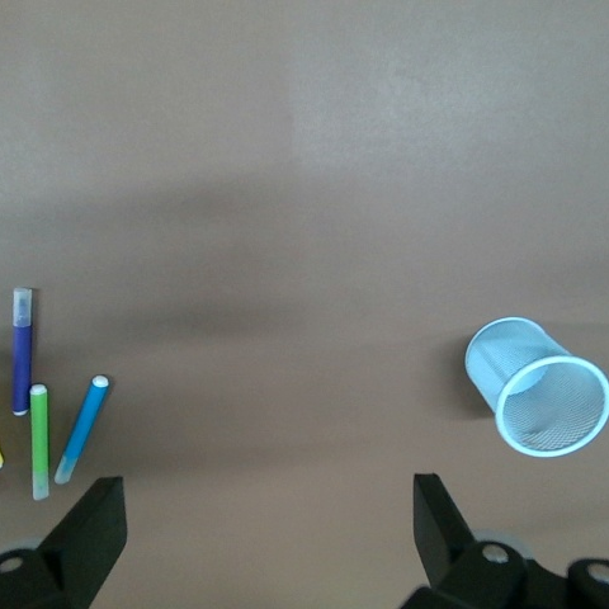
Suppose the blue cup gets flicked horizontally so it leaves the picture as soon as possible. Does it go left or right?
right
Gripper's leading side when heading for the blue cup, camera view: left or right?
right
